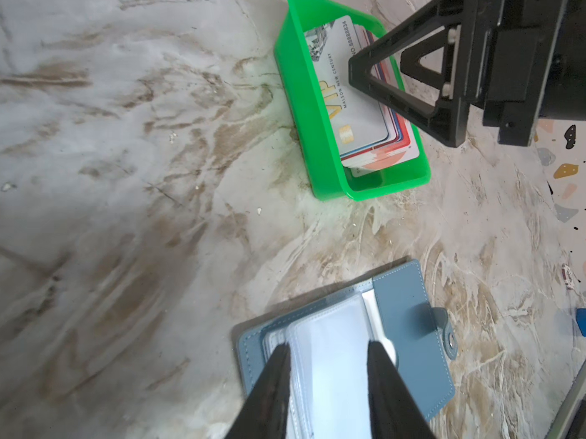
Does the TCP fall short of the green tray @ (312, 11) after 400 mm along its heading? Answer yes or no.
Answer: no
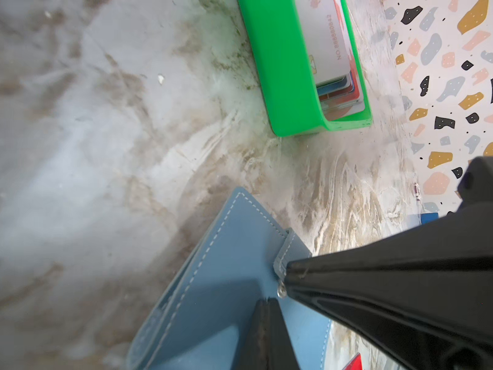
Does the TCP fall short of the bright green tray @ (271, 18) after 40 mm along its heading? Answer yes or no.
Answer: yes
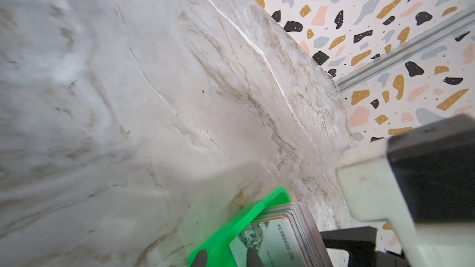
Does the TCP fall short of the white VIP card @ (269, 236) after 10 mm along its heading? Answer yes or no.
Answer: yes
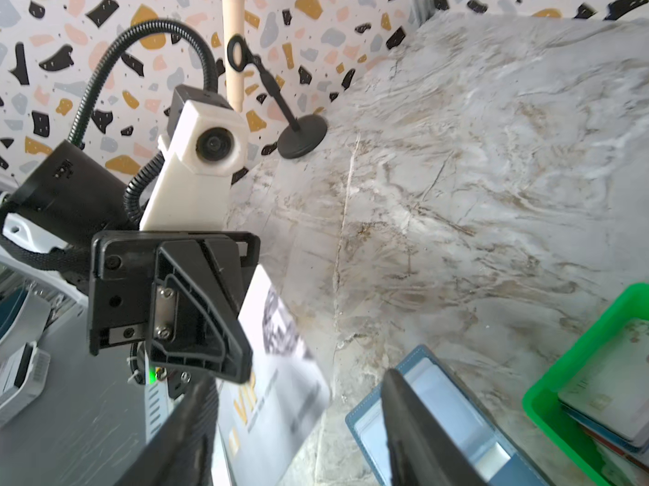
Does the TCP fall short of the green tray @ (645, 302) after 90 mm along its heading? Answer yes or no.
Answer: yes
